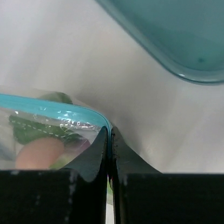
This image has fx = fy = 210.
(1) Of point 133,69 and point 22,91, which lies nearer to the camera?
Solution: point 133,69
(2) Work out how far point 174,34 is from the camera's viewpoint. (in centimetres)
Solution: ~35.2 cm
(3) Depth estimate for point 160,130, please. (in centimetres)
Solution: ~34.3 cm
(4) point 220,46 vs point 22,16, which is further away
Solution: point 22,16
(5) How far is point 206,121 from where the picture was taken in centimetres?
Solution: ~32.3 cm
